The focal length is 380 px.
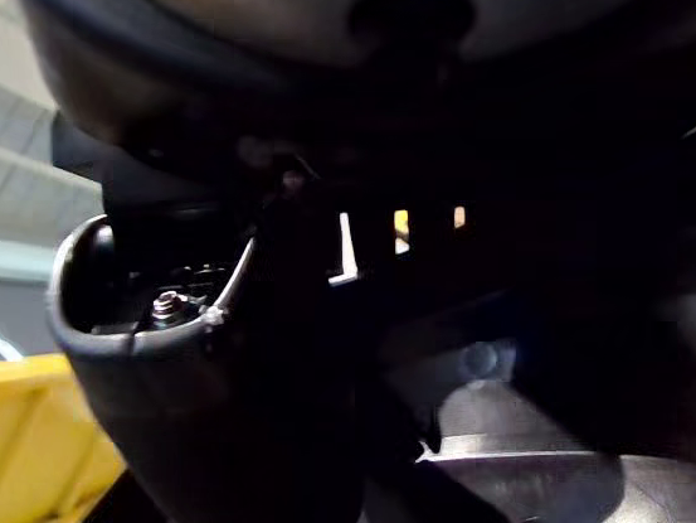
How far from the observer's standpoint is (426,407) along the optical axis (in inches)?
3.51

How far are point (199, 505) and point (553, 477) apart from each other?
7.5cm

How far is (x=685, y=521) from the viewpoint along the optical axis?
8.4 centimetres

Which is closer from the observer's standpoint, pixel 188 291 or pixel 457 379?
pixel 188 291

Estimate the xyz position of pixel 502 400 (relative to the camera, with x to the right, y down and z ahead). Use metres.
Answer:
(0.038, 0.034, 0.091)

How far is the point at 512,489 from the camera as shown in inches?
3.33

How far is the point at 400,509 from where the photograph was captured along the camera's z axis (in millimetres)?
81

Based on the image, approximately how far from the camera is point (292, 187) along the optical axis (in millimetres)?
63

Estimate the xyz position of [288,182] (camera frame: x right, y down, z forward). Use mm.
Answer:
(-9, -13, 62)

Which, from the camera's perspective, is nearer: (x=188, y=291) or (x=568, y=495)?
(x=188, y=291)

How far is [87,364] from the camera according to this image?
0.050m

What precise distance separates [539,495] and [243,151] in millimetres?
94

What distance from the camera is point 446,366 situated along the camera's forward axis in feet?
0.305

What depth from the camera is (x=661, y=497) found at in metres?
0.088

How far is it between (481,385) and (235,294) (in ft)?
0.217

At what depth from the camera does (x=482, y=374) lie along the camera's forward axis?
0.304 feet

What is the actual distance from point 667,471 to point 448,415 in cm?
5.8

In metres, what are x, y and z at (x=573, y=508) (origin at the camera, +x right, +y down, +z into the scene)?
(0.051, 0.056, 0.084)

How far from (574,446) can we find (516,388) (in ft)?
0.060

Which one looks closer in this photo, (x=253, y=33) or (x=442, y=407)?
(x=253, y=33)

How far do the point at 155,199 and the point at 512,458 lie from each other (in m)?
0.093
